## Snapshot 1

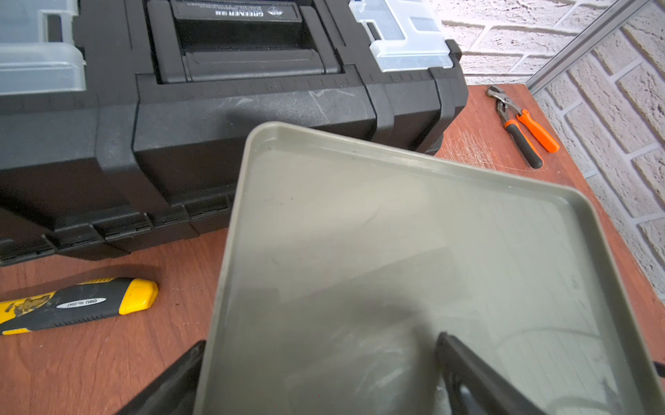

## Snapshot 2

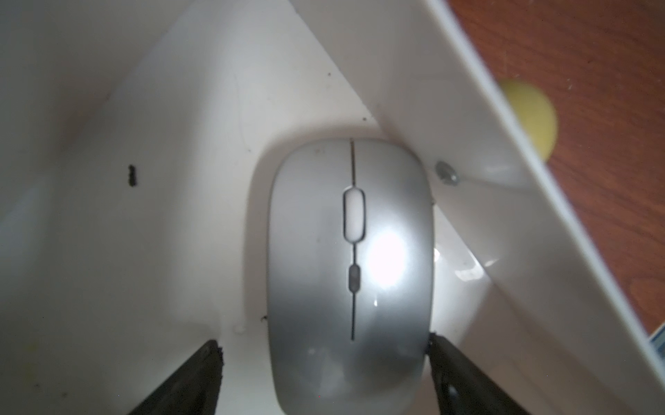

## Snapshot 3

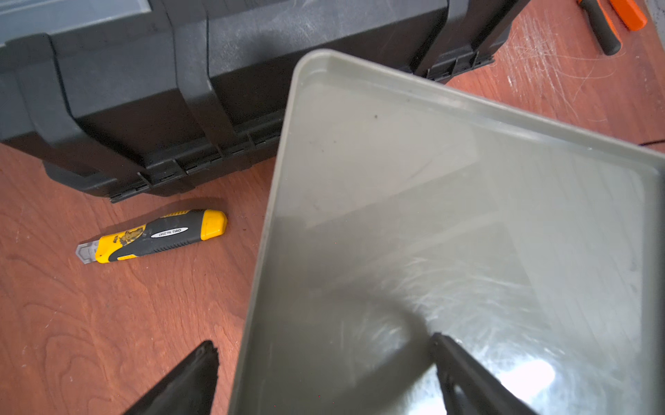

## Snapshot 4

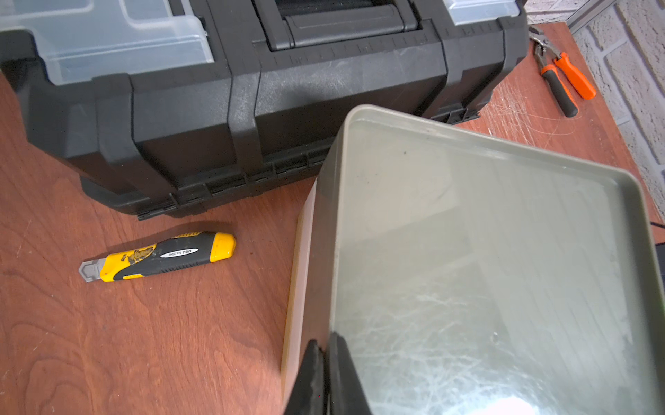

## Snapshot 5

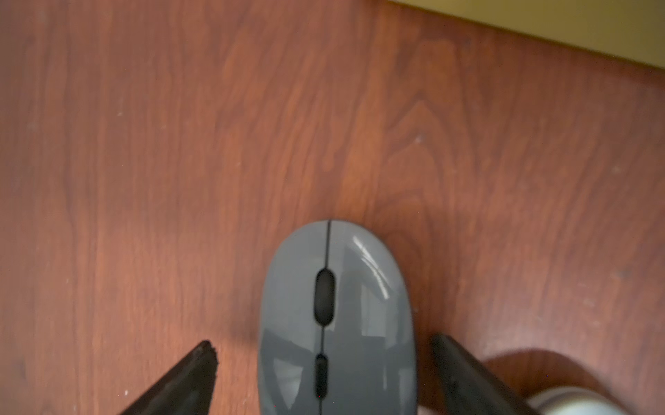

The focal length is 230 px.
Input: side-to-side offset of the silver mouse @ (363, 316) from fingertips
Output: 13 mm right
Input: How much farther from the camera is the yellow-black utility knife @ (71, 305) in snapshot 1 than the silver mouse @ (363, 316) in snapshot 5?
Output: 132 mm
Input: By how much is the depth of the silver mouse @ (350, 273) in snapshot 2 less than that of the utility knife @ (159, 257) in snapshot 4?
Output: 165 mm
